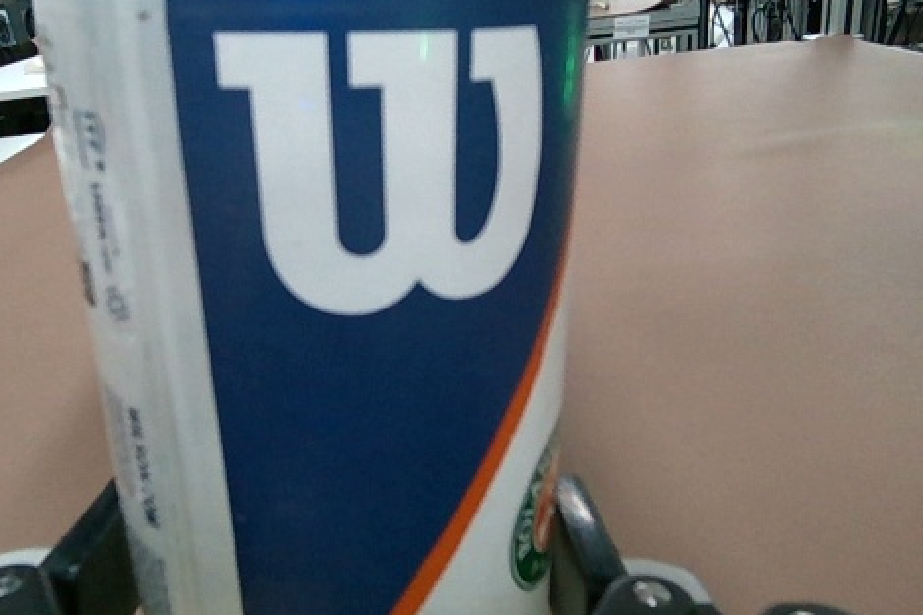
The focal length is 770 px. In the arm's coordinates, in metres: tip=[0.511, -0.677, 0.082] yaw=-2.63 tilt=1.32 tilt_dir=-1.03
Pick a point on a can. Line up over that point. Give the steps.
Can: pixel (310, 26)
Going straight down, the gripper lands: below the image
Gap right in the image: about 0.014 m
Gap up in the image: about -0.051 m (as if seen from straight overhead; perspective puts the point's pixel above the landing spot)
Image right, in the arm's axes = (cos(yaw), sin(yaw)) = (cos(-2.63), sin(-2.63)) = (-0.872, -0.490)
Image up, in the arm's axes = (-sin(yaw), cos(yaw)) = (0.490, -0.872)
Move = gap right * image right + gap up * image up = 0.014 * (-0.872, -0.490) + (-0.051) * (0.490, -0.872) = (-0.037, 0.038) m
Target = tip + move = (0.511, -0.677) + (-0.037, 0.038) = (0.474, -0.639) m
Distance to move = sqrt((-0.037)^2 + 0.038^2) = 0.053 m
Lined up before the move (within 0.02 m)? 0.053 >= 0.02, so no
